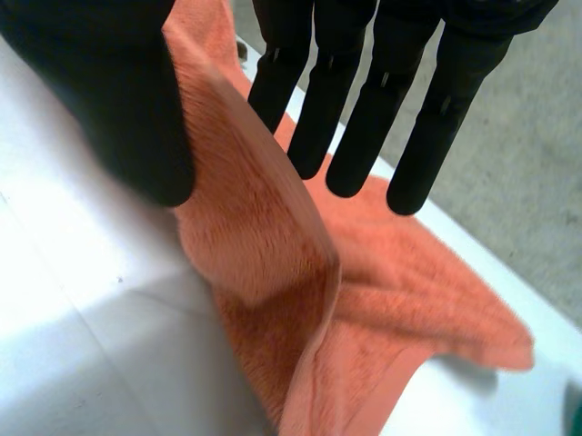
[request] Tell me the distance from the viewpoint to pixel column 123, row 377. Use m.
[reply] Close to 0.181 metres.
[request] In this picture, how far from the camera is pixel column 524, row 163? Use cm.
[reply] Maybe 49.8 centimetres.
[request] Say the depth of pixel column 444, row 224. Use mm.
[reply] It's roughly 541 millimetres from the lens.
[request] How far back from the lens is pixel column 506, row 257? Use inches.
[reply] Estimated at 21.3 inches.
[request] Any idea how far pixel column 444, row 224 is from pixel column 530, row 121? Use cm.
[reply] Best guess: 18.0 centimetres.
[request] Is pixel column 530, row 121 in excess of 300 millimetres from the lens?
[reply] Yep
